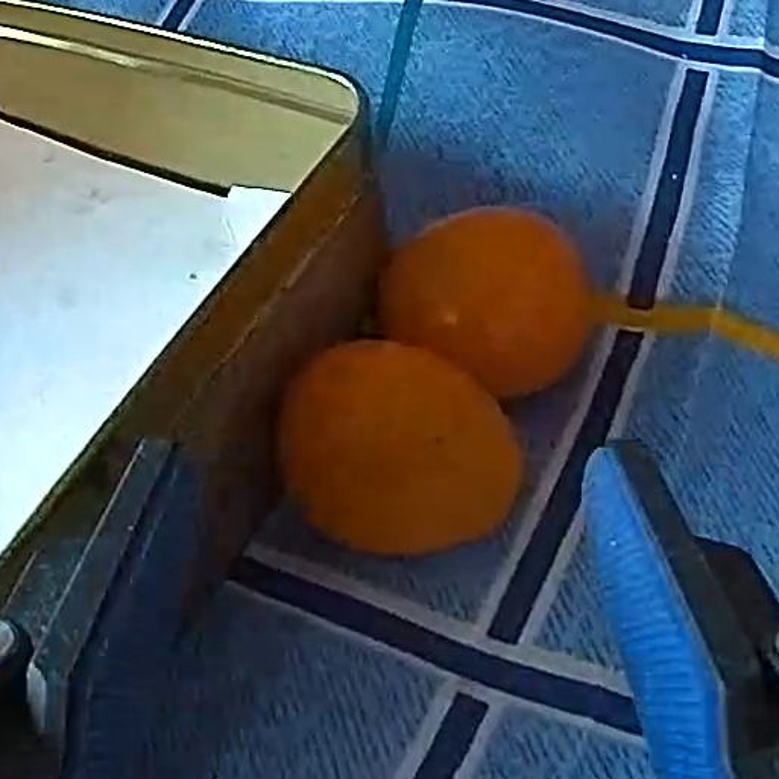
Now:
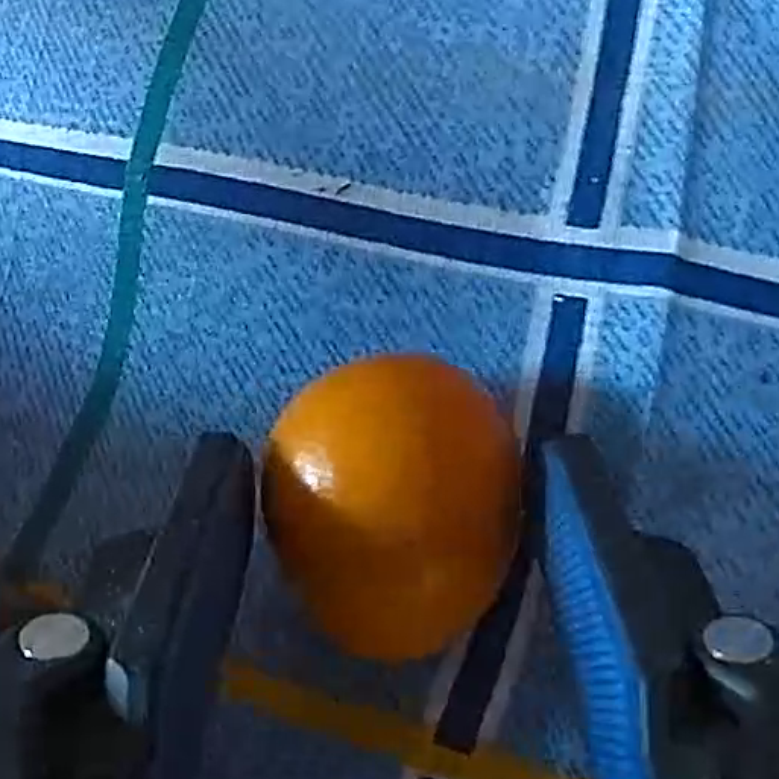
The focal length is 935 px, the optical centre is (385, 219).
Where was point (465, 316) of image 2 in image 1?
[630, 76]
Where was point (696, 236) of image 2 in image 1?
[774, 43]
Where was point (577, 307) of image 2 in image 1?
[701, 77]
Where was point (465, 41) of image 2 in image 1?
out of view
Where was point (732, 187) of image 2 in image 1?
out of view
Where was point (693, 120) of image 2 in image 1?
out of view
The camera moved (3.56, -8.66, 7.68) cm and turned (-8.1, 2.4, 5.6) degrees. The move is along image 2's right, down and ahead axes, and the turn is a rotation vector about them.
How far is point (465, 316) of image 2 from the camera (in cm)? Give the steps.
Same point in image 1: (630, 76)
Lens distortion: too large to triangulate
Depth ≈ 14.3 cm
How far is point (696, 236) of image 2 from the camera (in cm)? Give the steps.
Same point in image 1: (774, 43)
Lens distortion: too large to triangulate
Depth ≈ 13.8 cm
